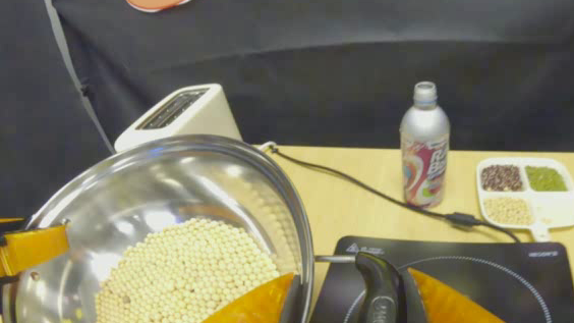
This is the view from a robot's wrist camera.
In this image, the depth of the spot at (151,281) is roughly 9.5 inches.
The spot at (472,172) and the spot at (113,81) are 33.5 inches apart.
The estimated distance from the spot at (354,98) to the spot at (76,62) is 29.3 inches.
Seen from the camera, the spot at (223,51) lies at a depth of 27.0 inches.
